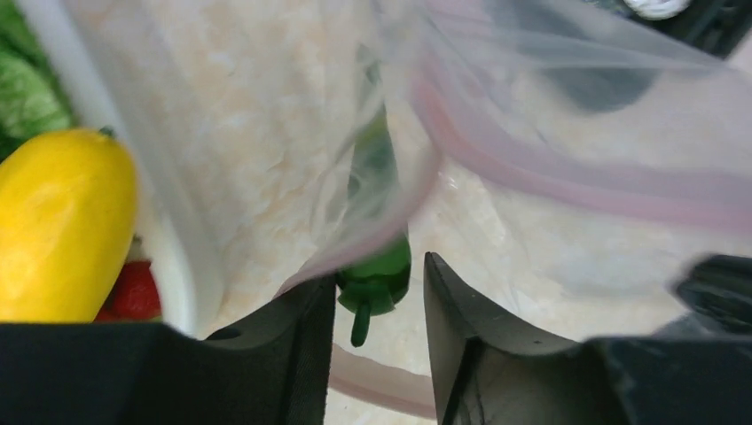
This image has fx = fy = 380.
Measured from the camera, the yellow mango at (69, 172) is 15 cm away.
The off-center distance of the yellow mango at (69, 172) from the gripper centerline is 12 cm to the left.
